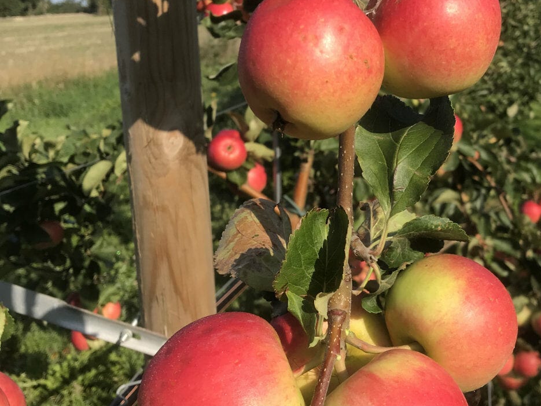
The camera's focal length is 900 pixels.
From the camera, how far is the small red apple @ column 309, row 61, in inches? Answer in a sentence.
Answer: Along the camera's viewing axis, the small red apple @ column 309, row 61 is 14.2 inches out.
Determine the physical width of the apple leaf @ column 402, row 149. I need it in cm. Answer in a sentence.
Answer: A gripper closing on the apple leaf @ column 402, row 149 needs an opening of about 4.6 centimetres.
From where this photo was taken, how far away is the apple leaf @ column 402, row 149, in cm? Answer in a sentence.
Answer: The apple leaf @ column 402, row 149 sits 45.7 centimetres from the camera.
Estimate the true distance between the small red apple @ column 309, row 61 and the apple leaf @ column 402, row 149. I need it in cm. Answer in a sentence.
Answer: Taking depth into account, the small red apple @ column 309, row 61 and the apple leaf @ column 402, row 149 are 11.1 centimetres apart.
